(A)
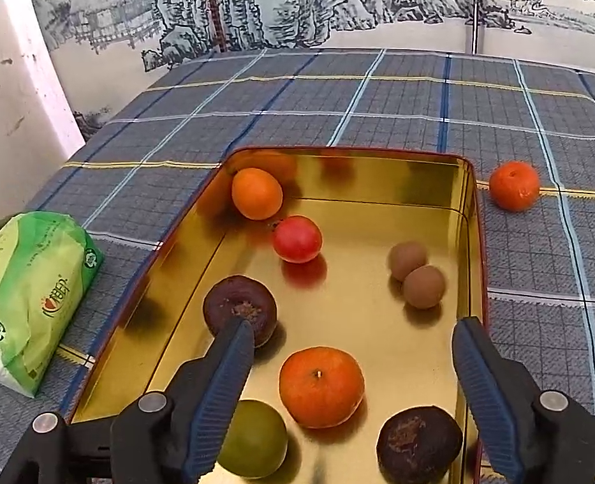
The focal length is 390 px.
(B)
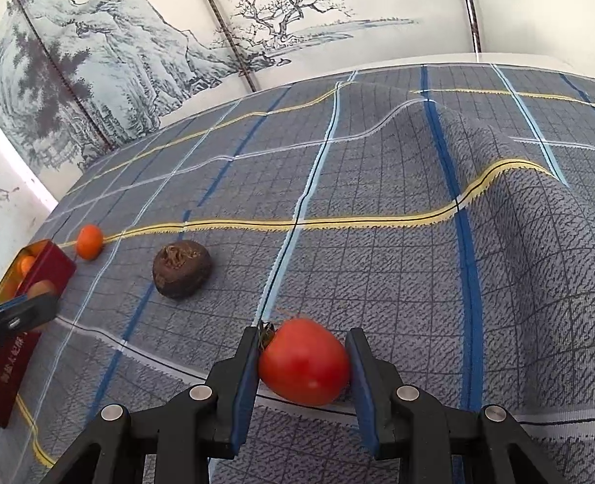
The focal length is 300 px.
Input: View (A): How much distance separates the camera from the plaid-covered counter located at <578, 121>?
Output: Approx. 13.3 in.
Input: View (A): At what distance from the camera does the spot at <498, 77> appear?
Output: Approx. 17.2 in.
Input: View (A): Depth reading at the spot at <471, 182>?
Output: Approx. 8.8 in.
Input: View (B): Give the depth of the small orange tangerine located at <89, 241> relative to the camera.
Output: Approx. 10.6 in.
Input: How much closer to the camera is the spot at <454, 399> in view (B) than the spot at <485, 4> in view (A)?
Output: 18.1 in.
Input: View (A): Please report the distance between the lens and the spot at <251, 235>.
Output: Approx. 11.4 in.
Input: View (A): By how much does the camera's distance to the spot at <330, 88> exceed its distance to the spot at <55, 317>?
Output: Approx. 9.3 in.
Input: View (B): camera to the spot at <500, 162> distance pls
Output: Approx. 4.5 in.
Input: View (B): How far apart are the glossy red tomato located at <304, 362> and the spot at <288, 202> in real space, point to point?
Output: Approx. 5.5 in.
